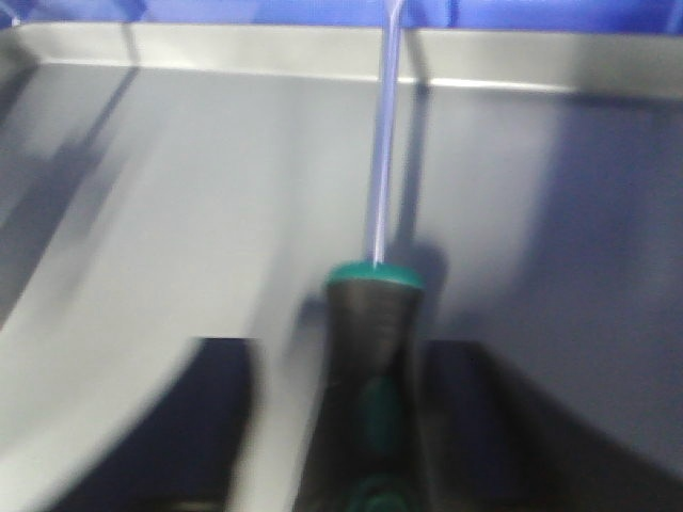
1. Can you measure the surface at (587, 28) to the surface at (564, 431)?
13.9 centimeters
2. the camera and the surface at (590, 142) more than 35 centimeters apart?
no
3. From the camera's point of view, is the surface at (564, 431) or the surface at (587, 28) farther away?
the surface at (587, 28)
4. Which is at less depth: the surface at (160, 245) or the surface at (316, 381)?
the surface at (316, 381)
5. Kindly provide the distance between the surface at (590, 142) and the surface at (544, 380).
7.5 centimeters
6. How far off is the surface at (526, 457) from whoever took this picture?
7.4 centimeters
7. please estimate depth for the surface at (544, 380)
14.0 centimeters
